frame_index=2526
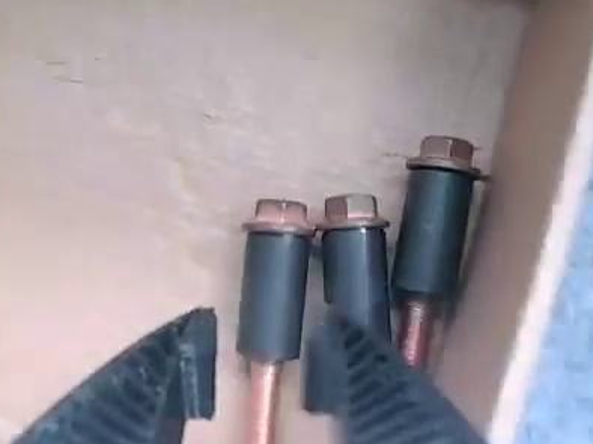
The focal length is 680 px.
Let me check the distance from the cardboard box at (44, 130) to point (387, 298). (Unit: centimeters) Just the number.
11.7
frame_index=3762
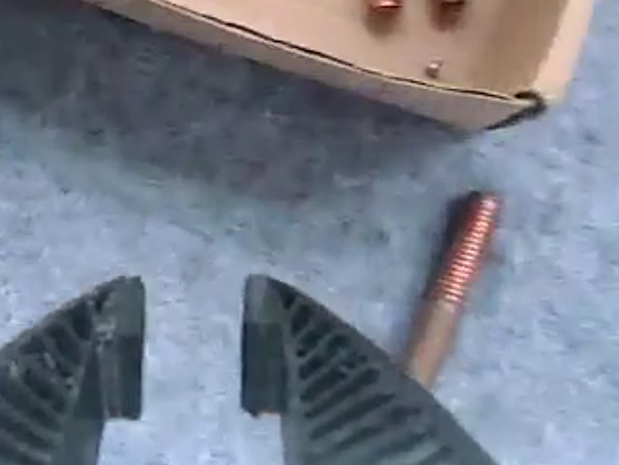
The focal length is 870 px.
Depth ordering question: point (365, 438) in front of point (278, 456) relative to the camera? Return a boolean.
True
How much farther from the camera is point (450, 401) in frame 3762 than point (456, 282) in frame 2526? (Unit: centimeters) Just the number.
4.3
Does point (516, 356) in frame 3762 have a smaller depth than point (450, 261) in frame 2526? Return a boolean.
False
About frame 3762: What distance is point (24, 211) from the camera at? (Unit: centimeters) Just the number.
23.6
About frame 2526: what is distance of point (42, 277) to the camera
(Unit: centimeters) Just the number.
20.8
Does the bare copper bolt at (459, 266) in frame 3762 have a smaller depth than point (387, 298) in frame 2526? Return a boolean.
False
